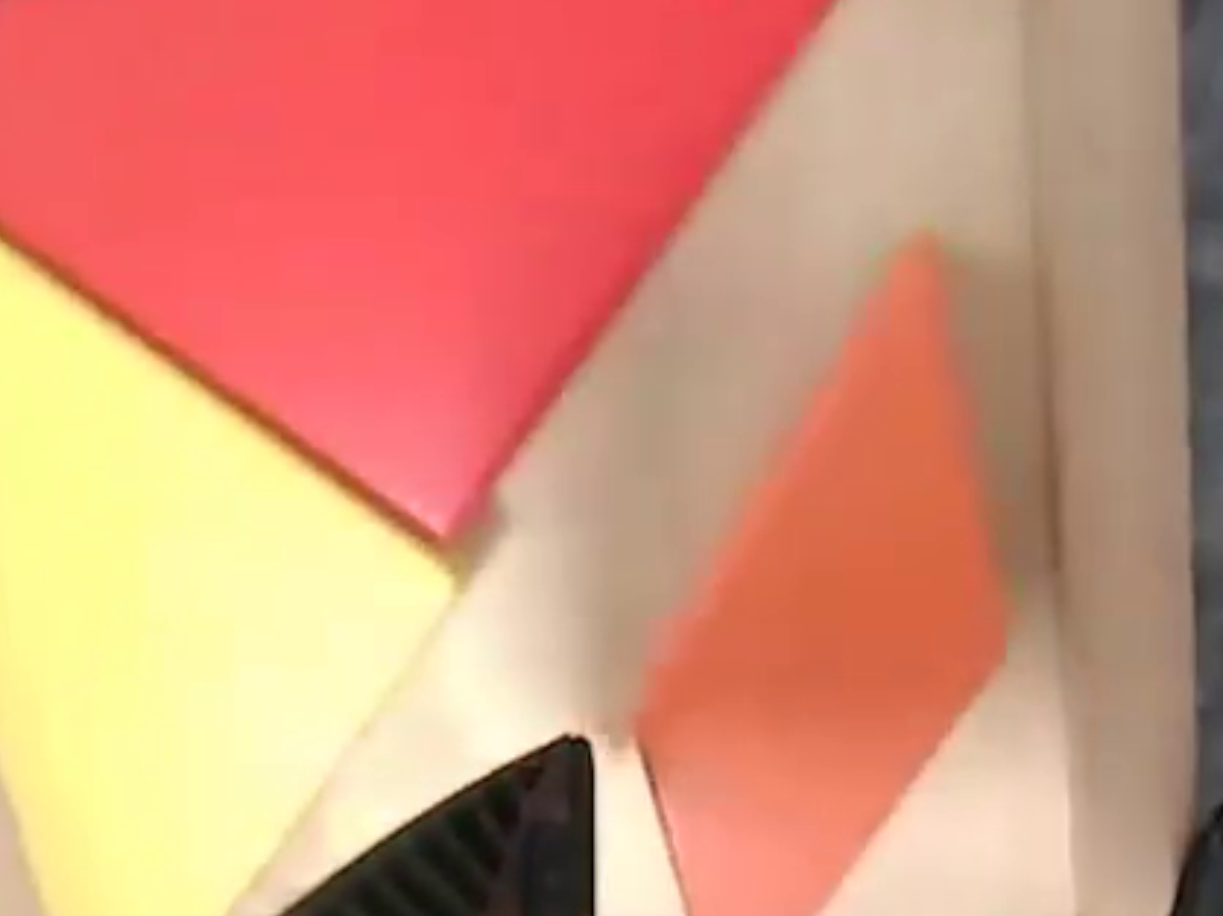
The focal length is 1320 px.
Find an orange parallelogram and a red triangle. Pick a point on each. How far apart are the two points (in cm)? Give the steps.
Orange parallelogram: at (829, 642), depth ≈ 12.1 cm
Red triangle: at (396, 191), depth ≈ 11.3 cm
Gap across the image ≈ 5.4 cm
Depth gap = 12.1 - 11.3 = 0.8 cm
Distance = sqrt(gap across the image^2 + depth gap^2) = sqrt(5.4^2 + 0.8^2) = 5.5 cm
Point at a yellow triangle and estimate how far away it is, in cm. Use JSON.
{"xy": [100, 539], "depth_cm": 12.5}
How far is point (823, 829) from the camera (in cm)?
12.7
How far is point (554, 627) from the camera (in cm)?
12.7
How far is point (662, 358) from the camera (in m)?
0.118
